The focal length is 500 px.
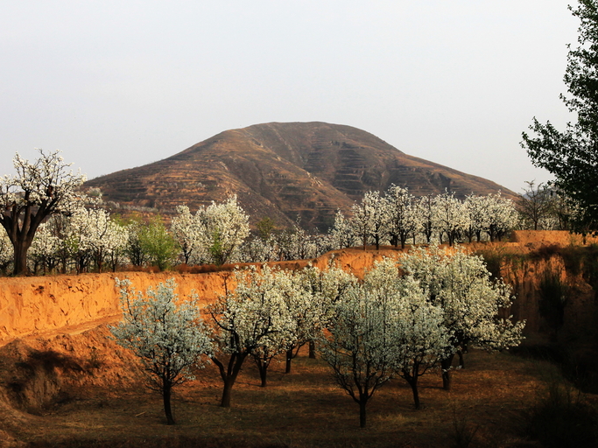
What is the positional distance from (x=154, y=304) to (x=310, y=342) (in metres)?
19.3

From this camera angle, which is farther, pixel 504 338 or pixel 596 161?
pixel 504 338

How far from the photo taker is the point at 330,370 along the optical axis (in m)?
36.7

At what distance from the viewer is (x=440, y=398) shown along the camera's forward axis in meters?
29.6

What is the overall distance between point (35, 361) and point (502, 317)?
146ft

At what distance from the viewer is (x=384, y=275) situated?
38819 millimetres

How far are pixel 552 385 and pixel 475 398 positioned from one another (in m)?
5.98

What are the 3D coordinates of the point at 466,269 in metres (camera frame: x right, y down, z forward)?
(10.67, 2.95, 32.59)

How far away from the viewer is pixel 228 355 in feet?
129

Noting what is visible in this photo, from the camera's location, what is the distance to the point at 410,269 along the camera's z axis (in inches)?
1404

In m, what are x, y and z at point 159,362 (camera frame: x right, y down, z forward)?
(-6.64, 6.61, 23.34)

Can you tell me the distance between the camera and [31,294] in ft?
108

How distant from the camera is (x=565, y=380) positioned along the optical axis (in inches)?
1182

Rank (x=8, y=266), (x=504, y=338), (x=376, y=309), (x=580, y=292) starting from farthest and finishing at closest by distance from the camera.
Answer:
(x=8, y=266) → (x=580, y=292) → (x=504, y=338) → (x=376, y=309)

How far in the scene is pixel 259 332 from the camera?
27.5 metres

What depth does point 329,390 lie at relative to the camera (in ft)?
105

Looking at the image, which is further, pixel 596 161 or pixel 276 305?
pixel 276 305

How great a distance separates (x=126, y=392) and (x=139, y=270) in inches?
781

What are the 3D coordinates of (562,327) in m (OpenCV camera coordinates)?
(24.58, 9.71, 48.10)

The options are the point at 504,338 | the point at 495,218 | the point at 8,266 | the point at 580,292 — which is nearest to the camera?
the point at 504,338

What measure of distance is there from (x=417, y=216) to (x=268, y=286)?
47.1 metres

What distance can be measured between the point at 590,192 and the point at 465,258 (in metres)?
14.1

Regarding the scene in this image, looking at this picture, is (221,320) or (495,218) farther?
(495,218)
